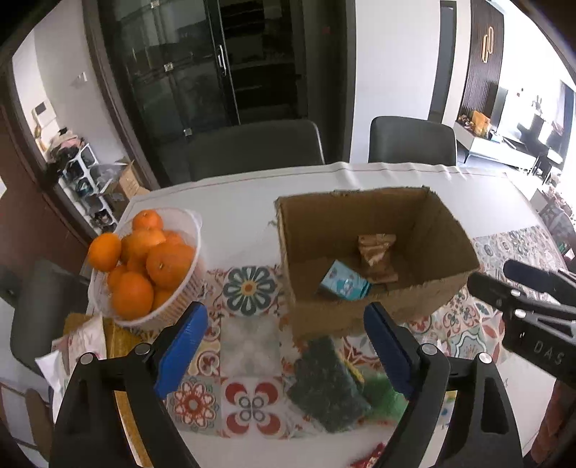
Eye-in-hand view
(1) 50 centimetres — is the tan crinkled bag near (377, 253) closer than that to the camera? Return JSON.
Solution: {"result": true}
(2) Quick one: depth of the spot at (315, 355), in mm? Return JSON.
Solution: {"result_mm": 252}
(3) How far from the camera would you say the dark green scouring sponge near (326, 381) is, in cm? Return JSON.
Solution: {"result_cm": 22.9}
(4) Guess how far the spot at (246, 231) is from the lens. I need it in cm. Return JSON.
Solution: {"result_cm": 45.0}
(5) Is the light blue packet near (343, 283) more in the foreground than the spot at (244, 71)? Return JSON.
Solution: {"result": true}
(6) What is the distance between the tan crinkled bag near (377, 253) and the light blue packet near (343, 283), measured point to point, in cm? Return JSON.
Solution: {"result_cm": 7.7}
